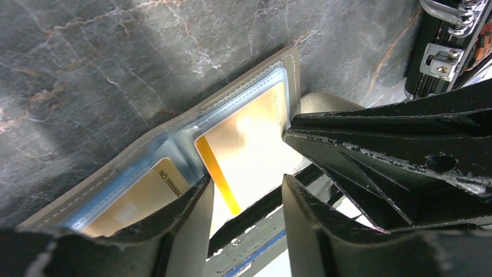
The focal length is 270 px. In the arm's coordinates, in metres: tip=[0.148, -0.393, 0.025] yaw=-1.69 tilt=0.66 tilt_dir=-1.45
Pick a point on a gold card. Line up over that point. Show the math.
Gold card: at (161, 186)
Where the gripper would land: (236, 168)
Gap right in the image ≈ -0.042 m
Gap up in the image ≈ 0.016 m (as if seen from straight overhead; perspective puts the point's pixel below the landing spot)
Image right, in the arm's axes = (cos(yaw), sin(yaw)) = (cos(-1.69), sin(-1.69)) = (-0.119, -0.993)
Image up, in the arm's axes = (-sin(yaw), cos(yaw)) = (0.993, -0.119)
Move = gap right × image right + gap up × image up = -0.042 × (-0.119, -0.993) + 0.016 × (0.993, -0.119) = (0.021, 0.040) m
Goal = tip + move = (0.148, -0.393) + (0.021, 0.040) = (0.169, -0.353) m
Distance to move = √(0.021² + 0.040²) = 0.045 m
Already lined up (within 0.02 m)? 0.045 ≥ 0.02, so no
